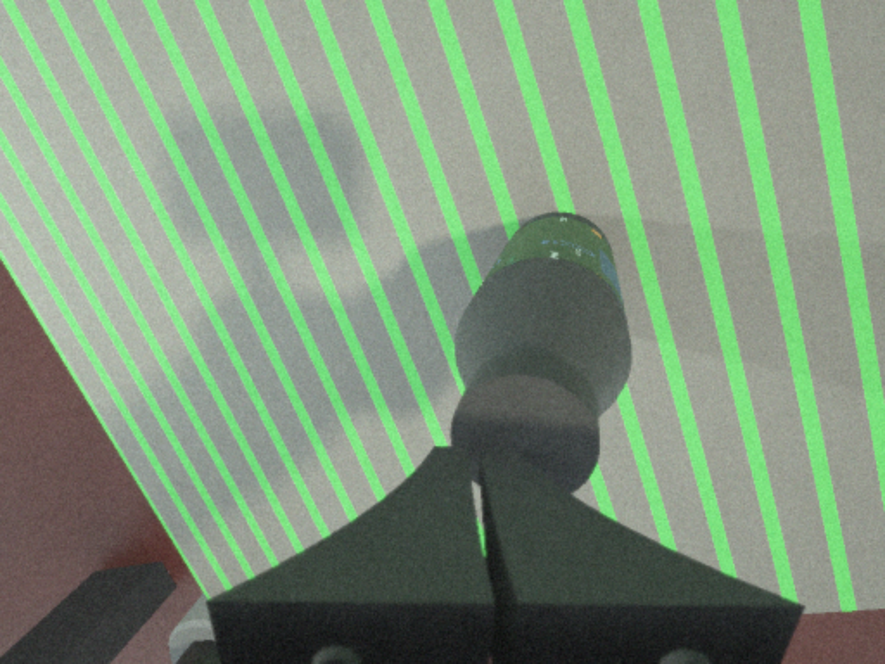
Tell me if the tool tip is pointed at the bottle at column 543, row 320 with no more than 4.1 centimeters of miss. yep
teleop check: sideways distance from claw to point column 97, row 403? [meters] Just about 0.23 meters to the left.
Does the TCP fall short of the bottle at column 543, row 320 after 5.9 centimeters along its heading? nope
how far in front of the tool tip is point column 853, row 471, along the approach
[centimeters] Looks like 10 centimeters.
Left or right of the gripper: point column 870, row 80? Right!
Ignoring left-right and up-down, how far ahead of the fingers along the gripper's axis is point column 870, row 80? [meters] Approx. 0.12 meters.
